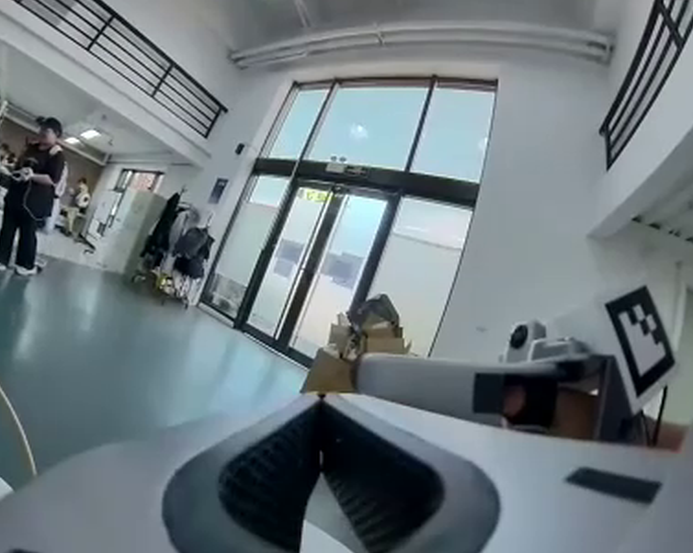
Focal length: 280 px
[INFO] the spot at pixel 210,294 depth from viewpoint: 12.6 feet
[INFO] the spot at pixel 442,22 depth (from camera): 9.1 feet
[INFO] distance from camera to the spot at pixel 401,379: 0.5 feet
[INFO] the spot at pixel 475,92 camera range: 10.5 feet
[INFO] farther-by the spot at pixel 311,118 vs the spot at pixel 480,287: 4.3 feet
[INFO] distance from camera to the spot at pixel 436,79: 11.1 feet
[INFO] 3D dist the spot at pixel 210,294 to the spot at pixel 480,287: 11.7 feet
